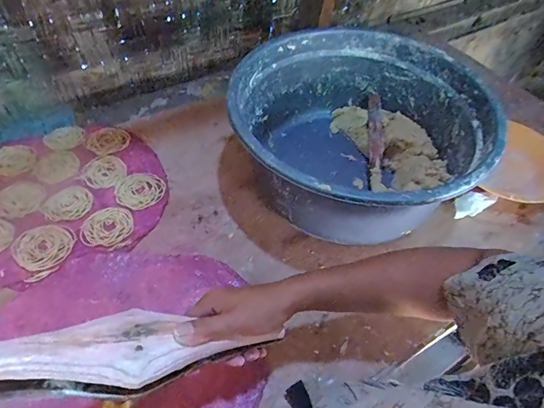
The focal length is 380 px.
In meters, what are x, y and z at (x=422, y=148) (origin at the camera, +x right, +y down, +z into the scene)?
(0.272, -0.100, 0.689)

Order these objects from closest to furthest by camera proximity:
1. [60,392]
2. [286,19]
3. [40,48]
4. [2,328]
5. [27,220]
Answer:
[60,392], [2,328], [27,220], [40,48], [286,19]

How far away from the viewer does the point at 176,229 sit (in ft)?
2.026

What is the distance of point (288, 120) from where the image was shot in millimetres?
778

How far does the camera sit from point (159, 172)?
2.257 ft

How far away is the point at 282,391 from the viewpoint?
47.1cm

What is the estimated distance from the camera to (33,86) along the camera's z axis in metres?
0.802

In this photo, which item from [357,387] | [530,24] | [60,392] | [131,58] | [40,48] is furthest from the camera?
[530,24]

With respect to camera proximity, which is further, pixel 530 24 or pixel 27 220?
pixel 530 24

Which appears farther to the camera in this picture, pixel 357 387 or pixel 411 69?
pixel 411 69

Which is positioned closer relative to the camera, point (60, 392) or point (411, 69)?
point (60, 392)

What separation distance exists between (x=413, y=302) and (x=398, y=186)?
0.321m

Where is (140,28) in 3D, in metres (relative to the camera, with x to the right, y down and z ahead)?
(-0.295, -0.395, 0.856)

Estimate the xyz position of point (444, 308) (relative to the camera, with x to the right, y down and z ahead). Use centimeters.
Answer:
(18.1, 11.0, 40.2)

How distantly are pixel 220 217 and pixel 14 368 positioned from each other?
38.5 centimetres

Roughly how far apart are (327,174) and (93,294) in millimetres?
436

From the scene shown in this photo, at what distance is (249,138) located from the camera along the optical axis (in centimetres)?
51.6

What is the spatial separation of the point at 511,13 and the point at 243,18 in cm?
113.0

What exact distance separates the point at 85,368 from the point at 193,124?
0.575 m

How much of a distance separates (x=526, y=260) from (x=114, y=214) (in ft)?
1.808

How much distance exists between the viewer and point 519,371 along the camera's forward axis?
0.255m

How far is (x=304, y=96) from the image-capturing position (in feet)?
2.537

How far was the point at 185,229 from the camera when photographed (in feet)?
2.030
